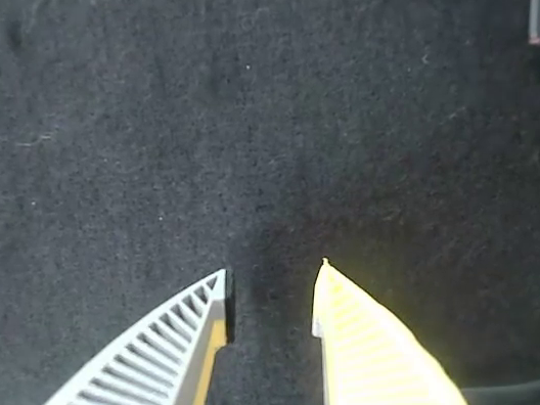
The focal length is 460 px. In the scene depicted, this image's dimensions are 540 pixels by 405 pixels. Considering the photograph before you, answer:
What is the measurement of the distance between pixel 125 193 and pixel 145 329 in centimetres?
5.1

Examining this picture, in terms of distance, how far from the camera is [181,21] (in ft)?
0.421

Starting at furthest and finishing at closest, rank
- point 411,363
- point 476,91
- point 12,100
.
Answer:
point 12,100
point 476,91
point 411,363

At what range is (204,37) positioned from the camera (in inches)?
5.03

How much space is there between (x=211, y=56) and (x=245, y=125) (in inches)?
0.82

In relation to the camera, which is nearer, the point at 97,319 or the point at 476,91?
the point at 476,91

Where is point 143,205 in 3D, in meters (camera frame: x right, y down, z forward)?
(-0.037, 0.001, 0.135)

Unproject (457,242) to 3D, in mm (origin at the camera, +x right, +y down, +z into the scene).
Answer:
(48, 10, 121)

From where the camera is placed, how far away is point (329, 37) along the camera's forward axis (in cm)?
12.2

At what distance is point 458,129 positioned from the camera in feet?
0.390

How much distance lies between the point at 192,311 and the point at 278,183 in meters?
0.042

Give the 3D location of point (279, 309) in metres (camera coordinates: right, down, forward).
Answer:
(0.003, 0.030, 0.131)

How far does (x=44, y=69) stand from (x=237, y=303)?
8.9 cm

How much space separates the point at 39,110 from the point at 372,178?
99 millimetres

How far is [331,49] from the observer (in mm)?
122

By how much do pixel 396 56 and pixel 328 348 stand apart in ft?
0.242

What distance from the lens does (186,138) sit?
0.131m

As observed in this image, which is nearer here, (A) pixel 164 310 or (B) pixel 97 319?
(A) pixel 164 310

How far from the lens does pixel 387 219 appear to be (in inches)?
4.87

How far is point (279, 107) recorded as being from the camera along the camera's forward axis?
0.413 ft

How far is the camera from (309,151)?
0.412ft

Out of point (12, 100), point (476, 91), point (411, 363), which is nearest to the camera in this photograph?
point (411, 363)

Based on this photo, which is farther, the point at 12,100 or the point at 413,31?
the point at 12,100
